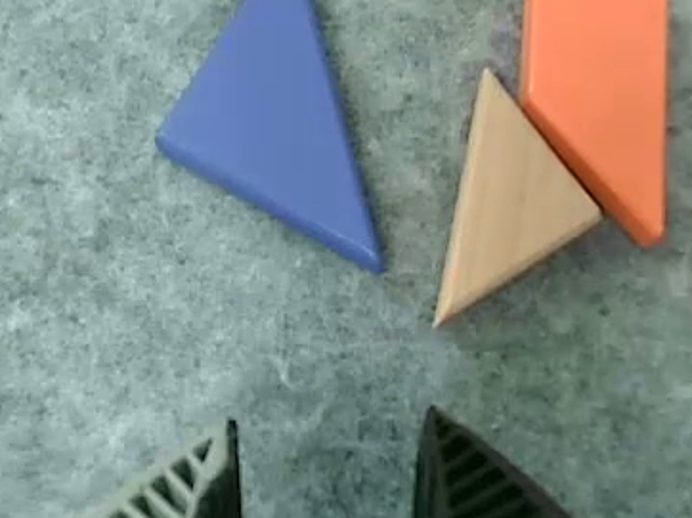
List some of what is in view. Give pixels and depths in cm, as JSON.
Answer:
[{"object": "blue triangle", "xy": [272, 107], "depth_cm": 15.6}]

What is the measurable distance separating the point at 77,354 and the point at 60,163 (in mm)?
36

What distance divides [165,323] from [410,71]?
0.216 ft

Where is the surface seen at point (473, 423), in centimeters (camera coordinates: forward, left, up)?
(14.9, -2.2, -2.8)

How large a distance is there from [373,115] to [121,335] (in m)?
0.061

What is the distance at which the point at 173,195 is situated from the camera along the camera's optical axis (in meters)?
0.159

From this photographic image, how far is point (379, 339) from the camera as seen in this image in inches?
6.03

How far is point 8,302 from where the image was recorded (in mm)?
153

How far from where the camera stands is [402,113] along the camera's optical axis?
0.165 metres

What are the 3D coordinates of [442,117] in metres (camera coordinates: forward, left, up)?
(0.165, -0.018, 0.026)

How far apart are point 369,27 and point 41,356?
8.6 centimetres

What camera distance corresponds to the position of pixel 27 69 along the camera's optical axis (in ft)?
0.540

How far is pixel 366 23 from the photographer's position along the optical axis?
17.0 centimetres

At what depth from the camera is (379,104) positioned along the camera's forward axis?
16.5 cm

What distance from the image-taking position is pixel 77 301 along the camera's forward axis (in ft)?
0.503
